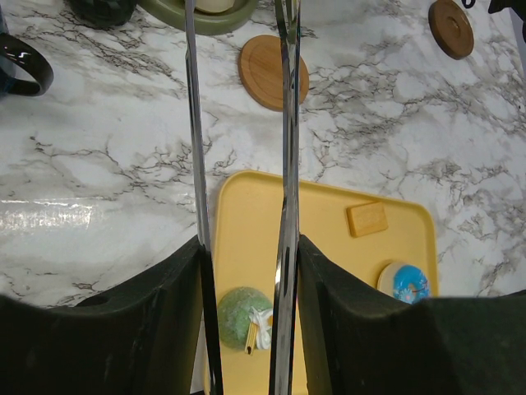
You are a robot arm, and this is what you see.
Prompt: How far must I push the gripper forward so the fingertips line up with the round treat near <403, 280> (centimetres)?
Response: It's 8.5 cm.

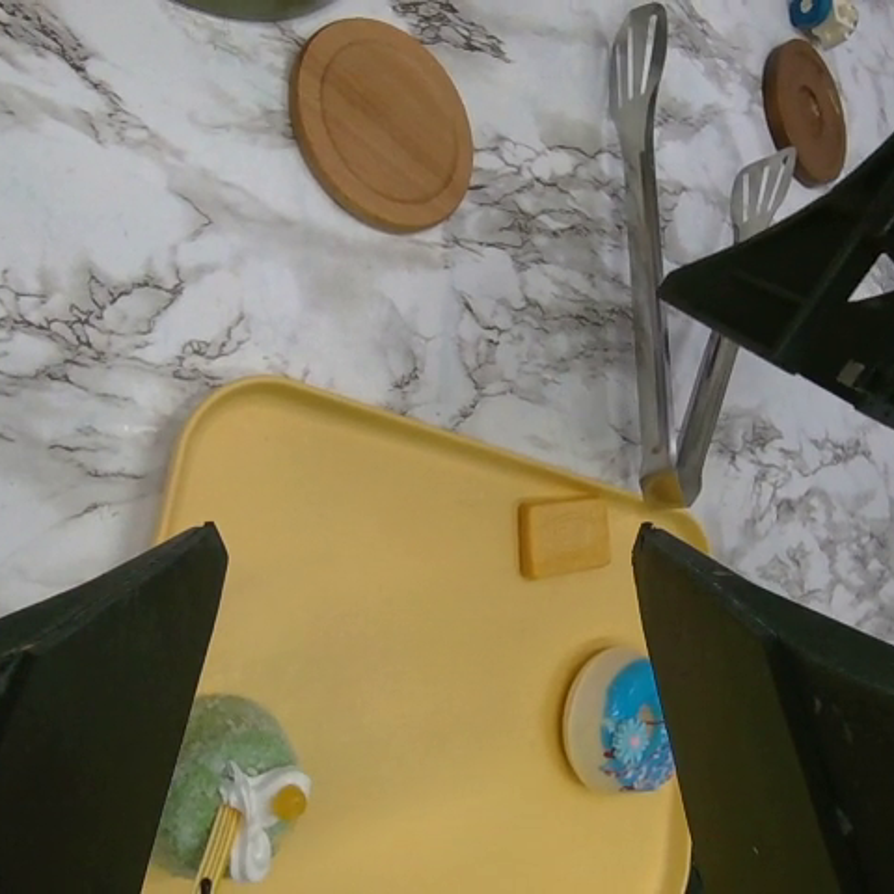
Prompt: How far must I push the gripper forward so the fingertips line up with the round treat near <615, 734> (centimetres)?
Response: It's 3.3 cm.

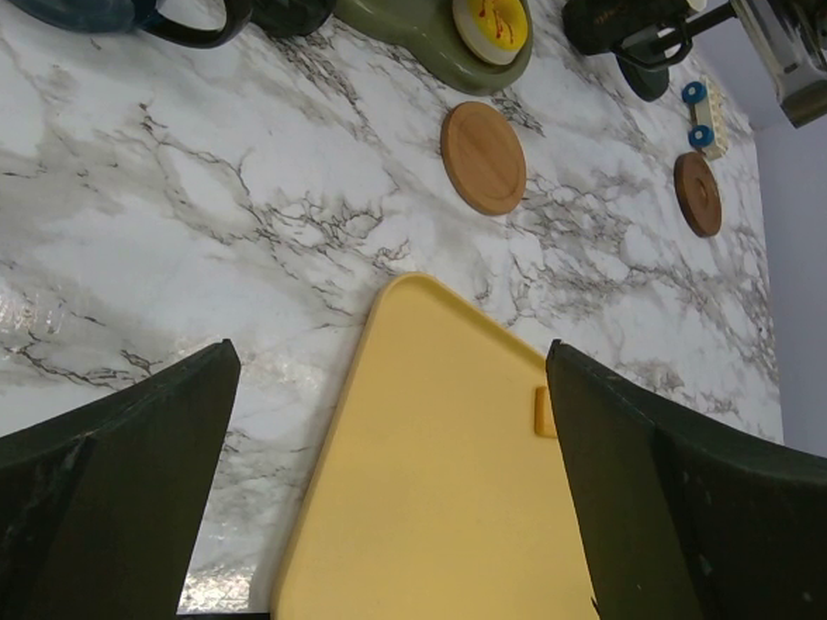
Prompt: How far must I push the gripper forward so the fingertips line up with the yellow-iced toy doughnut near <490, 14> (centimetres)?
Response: It's 33.8 cm.

